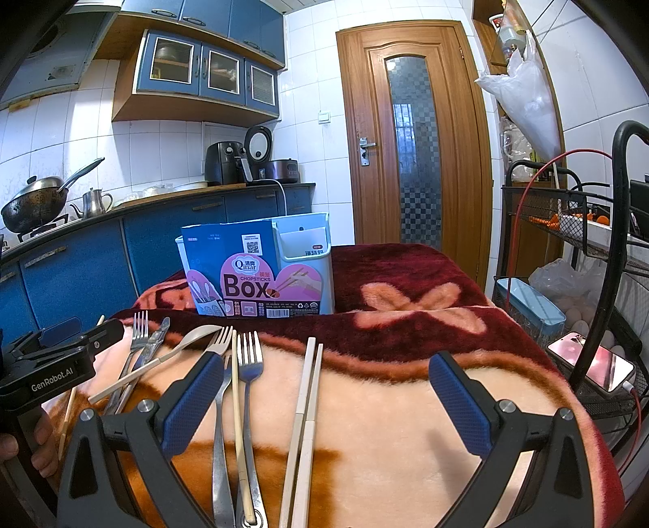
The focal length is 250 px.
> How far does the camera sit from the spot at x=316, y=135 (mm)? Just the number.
1439
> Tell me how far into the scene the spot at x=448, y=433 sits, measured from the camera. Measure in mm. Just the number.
117
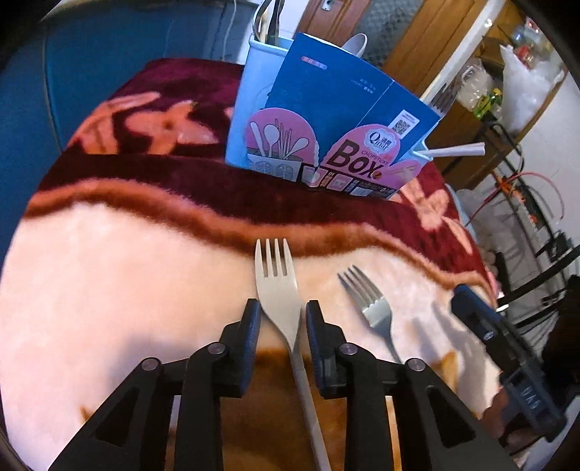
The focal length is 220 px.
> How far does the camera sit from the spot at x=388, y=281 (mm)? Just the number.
164
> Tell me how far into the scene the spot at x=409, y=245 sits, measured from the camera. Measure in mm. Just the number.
197
